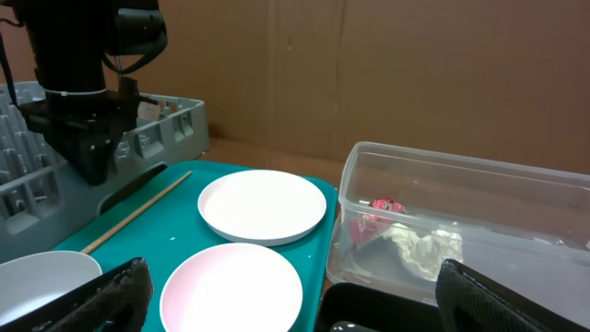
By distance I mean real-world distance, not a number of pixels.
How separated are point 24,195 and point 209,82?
1.400 feet

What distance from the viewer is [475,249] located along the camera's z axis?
10.62 inches

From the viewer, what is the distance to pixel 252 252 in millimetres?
318

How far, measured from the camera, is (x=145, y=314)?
9.3 cm

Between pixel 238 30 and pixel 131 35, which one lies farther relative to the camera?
pixel 238 30

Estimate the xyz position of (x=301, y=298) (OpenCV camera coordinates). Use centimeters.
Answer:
(0.9, 12.4, 27.8)

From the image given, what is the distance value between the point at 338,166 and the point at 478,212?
0.873 ft

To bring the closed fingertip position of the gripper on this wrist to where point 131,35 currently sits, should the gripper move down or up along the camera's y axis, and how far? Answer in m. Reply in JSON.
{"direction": "up", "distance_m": 0.172}

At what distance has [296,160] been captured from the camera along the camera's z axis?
635 millimetres

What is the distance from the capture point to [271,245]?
1.208 feet

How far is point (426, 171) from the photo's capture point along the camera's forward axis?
0.428 meters

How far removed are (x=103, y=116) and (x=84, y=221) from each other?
162 mm

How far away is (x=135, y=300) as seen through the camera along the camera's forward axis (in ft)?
0.284

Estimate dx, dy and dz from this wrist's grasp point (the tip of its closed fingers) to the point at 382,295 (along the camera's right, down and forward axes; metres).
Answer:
(0.084, 0.087, 0.182)

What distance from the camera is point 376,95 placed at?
1.849ft

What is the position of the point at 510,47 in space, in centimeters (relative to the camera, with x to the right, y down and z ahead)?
(34.2, -18.4, 46.5)

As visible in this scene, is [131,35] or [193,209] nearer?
[131,35]

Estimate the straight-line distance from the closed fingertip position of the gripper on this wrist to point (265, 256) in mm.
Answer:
229

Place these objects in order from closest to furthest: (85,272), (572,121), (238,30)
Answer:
(85,272)
(572,121)
(238,30)

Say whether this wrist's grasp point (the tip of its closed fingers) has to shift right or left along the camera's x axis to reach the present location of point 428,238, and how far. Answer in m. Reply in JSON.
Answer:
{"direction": "right", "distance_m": 0.130}

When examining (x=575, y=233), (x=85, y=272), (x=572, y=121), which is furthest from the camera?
(x=572, y=121)

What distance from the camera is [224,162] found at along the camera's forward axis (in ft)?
1.970

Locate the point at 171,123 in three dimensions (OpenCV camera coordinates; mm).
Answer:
(-215, -74, 528)

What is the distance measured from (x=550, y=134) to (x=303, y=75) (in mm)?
437

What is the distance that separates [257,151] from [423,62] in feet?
1.216

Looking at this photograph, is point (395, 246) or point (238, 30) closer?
point (395, 246)

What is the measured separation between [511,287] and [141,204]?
0.463 meters
